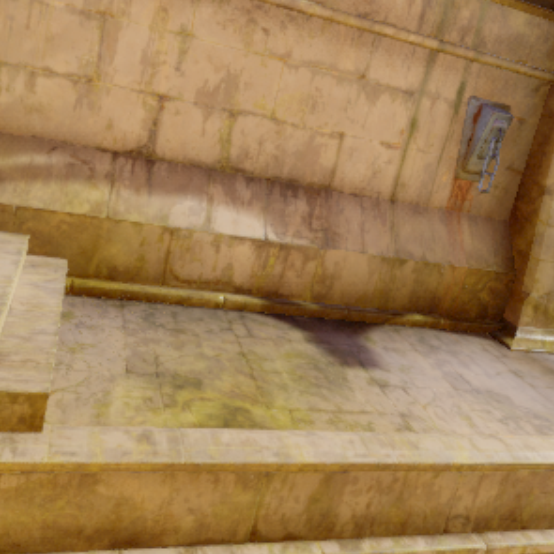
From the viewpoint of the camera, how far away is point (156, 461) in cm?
381

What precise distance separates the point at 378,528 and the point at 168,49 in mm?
4441

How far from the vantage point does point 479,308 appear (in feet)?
23.7

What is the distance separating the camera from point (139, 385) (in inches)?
179

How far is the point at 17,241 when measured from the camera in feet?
17.3

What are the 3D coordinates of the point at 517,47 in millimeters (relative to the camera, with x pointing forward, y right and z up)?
(6507, 2773, 2654)

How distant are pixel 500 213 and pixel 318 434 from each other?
4241 millimetres

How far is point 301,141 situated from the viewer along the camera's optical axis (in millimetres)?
6252

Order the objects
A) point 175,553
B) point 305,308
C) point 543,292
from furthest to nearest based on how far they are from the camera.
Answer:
1. point 543,292
2. point 305,308
3. point 175,553

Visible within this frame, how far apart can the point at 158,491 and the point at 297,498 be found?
0.94 meters

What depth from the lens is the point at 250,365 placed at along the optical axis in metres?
5.21

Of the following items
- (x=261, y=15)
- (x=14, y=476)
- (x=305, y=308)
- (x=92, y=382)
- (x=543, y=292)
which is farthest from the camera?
(x=543, y=292)

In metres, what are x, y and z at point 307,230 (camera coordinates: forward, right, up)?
(6.32, 0.33, 0.53)

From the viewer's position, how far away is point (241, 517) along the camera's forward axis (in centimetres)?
420

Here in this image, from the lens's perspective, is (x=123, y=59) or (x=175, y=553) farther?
(x=123, y=59)

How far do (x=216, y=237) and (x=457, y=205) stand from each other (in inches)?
118

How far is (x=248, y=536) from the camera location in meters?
4.28

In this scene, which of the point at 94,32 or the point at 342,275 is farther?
the point at 342,275

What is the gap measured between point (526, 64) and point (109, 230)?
491 cm

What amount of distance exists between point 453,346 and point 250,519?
3.28m

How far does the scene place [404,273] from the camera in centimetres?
673

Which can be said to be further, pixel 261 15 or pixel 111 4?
pixel 261 15

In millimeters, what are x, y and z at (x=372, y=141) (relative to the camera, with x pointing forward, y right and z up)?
(6470, 1068, 1527)
